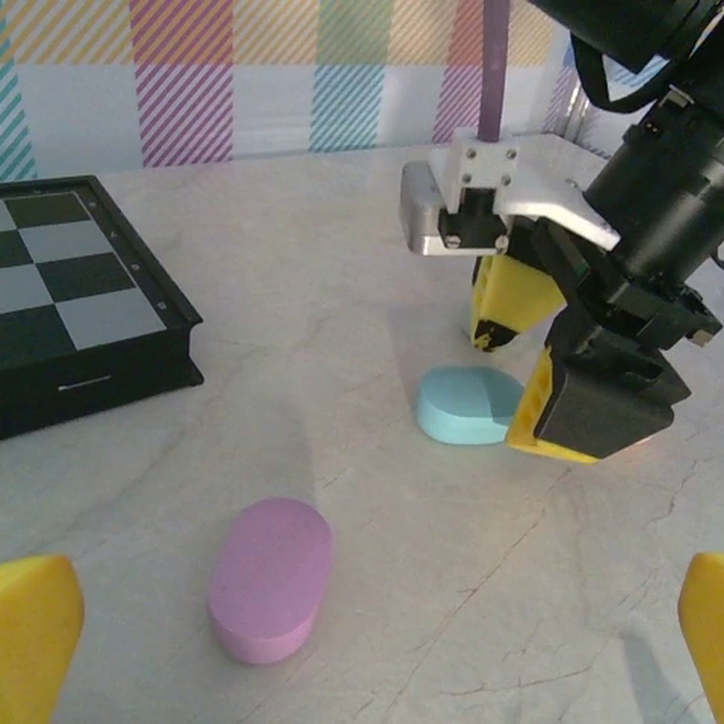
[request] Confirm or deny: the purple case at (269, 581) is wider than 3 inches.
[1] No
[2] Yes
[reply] [1] No
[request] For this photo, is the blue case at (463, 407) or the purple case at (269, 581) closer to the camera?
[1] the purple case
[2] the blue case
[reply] [1] the purple case
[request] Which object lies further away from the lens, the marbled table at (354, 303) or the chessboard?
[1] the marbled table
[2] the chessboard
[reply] [1] the marbled table
